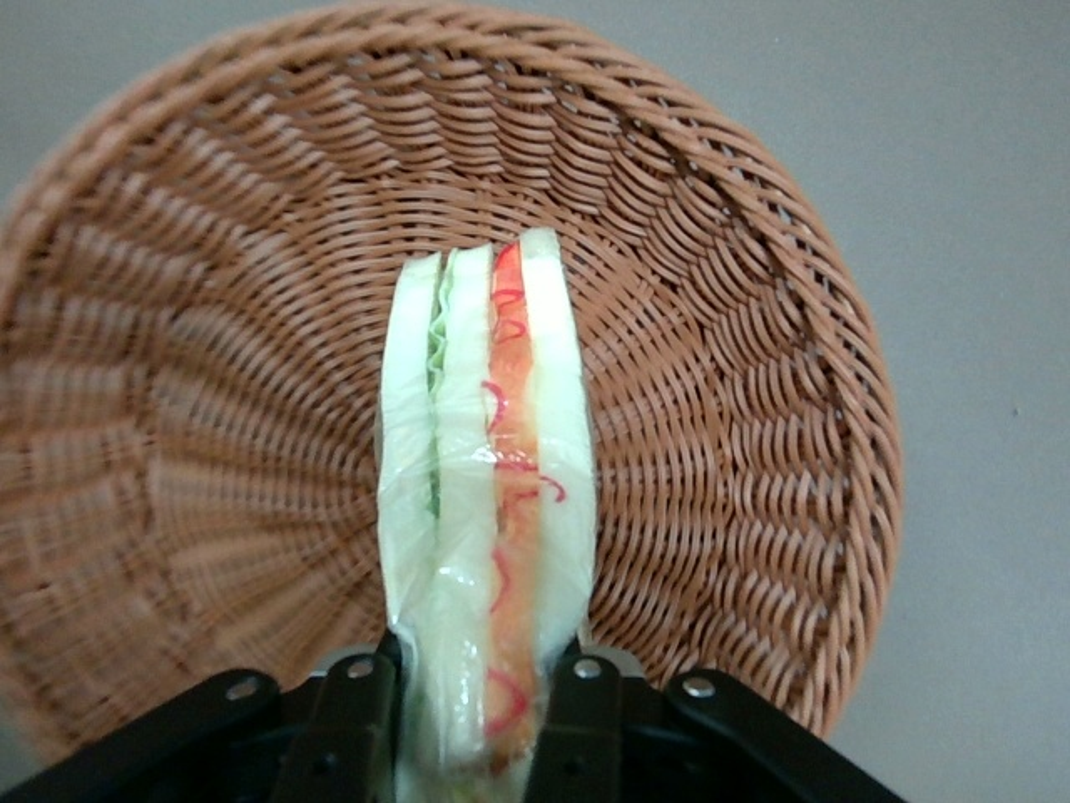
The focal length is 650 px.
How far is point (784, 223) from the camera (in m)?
0.18
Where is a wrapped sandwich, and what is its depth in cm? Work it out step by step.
Location: (485, 502)
Edge pixels: (378, 515), (596, 515)
Apparent size = 596 - 378 = 218 px
True size ~ 4.9 cm
Depth = focal length * true size / apparent size = 650 * 4.9 / 218 = 14.6 cm
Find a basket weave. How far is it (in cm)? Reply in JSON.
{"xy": [201, 419], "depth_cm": 23.3}
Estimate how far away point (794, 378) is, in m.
0.20
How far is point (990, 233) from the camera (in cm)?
23.9
